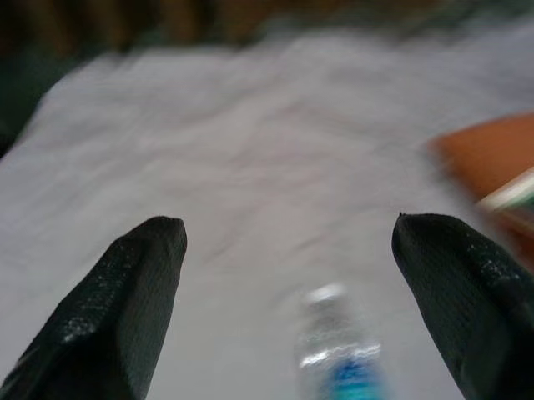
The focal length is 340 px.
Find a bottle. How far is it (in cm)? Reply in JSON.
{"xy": [338, 354], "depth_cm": 32.2}
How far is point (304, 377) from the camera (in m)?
0.310
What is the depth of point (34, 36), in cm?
77.1
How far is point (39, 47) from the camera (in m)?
0.782
